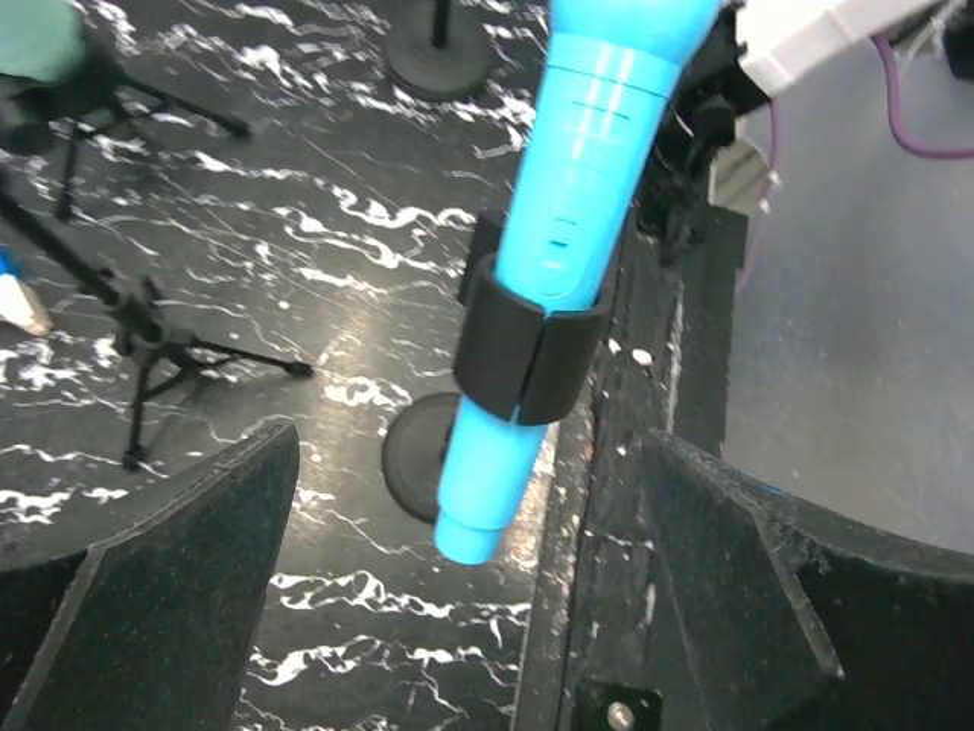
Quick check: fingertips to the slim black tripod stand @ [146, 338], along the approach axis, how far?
18.7 cm from the fingertips.
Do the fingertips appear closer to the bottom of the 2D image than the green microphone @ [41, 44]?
Yes.
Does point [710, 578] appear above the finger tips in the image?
No.
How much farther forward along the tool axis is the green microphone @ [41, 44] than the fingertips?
Around 11.1 cm forward.
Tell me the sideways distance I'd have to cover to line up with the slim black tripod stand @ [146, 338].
Estimate: 21.8 cm to the left.
